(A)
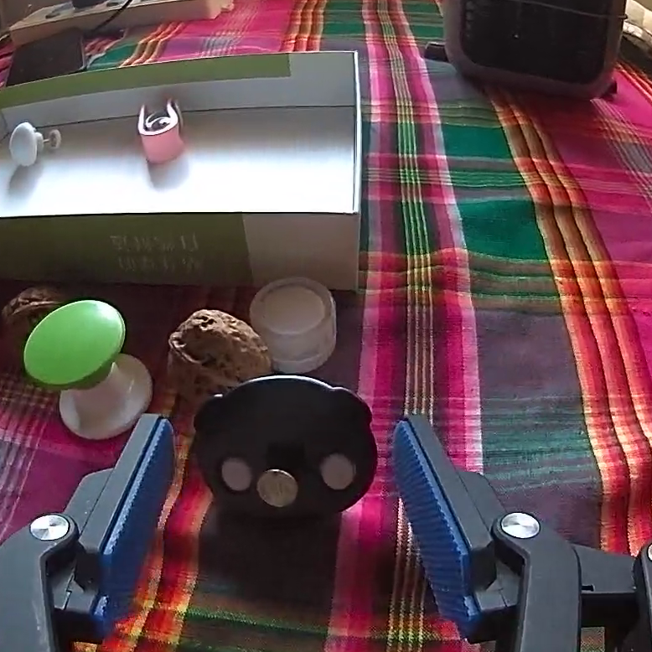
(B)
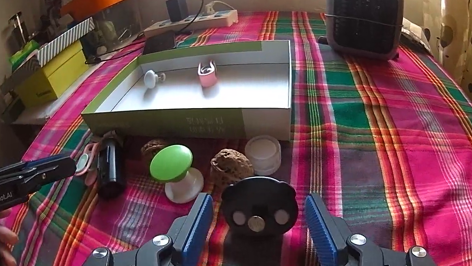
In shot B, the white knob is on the left.
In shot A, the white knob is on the left.
